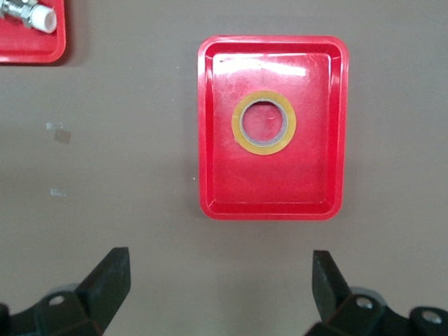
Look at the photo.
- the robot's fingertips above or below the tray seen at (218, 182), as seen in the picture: below
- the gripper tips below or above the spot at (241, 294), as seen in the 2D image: above
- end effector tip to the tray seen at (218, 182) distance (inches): 17
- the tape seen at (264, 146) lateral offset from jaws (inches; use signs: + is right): +2
